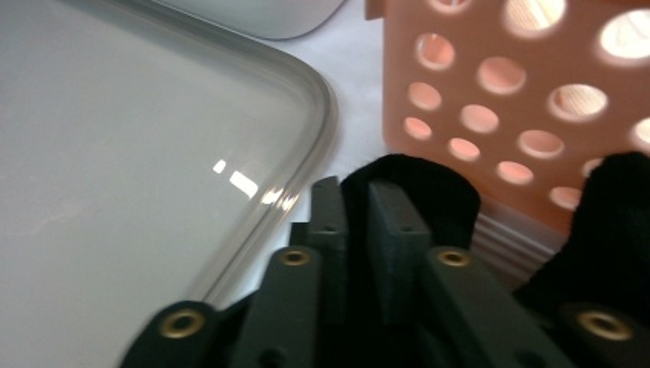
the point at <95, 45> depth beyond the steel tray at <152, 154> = 34 mm
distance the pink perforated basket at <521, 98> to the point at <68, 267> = 147 mm
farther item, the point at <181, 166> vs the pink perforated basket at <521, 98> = the point at <181, 166>
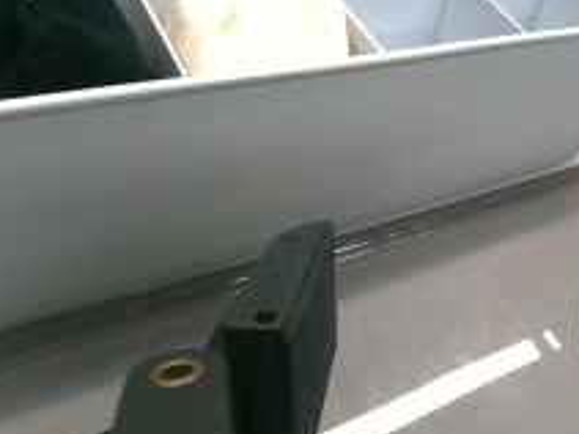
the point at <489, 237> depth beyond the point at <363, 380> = 42 mm
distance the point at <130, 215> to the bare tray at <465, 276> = 111 mm
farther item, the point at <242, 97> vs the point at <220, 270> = the point at <220, 270>
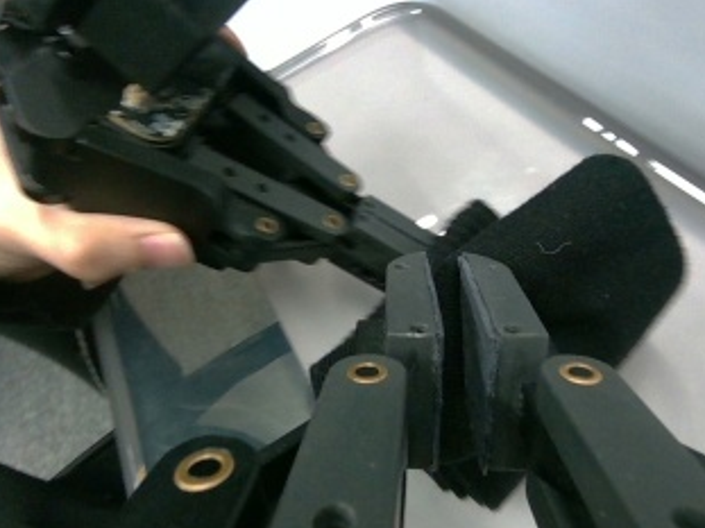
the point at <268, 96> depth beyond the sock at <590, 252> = 77 mm
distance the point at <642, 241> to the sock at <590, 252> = 13 mm
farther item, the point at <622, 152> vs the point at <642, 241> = the point at <622, 152>
